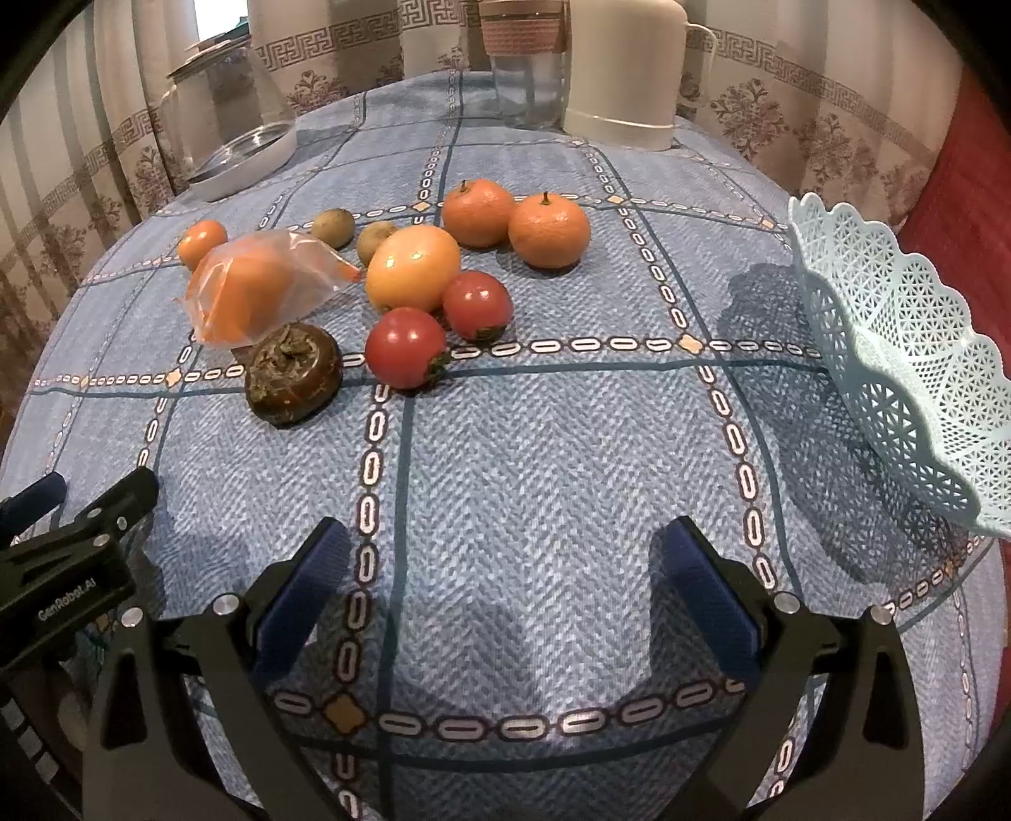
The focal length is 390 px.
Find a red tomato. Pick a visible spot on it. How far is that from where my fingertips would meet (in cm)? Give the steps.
Where the fingertips would meet: at (504, 520), depth: about 12.9 cm
Red tomato: at (405, 346), depth: about 12.9 cm
Ahead = object depth - fingertip depth = 12.9 - 12.9 = 0.0 cm
Right of the fingertips: about -3.4 cm
Down from the fingertips: about -5.9 cm
Distance = sqrt(ahead^2 + right^2 + down^2) = sqrt(0.0^2 + (-3.4)^2 + (-5.9)^2) = 6.8 cm
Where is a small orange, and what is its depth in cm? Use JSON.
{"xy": [549, 229], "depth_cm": 15.9}
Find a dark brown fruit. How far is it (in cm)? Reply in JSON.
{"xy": [296, 369], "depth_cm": 12.8}
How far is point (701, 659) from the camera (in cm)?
8.4
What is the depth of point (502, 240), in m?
0.189
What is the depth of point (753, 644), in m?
0.054
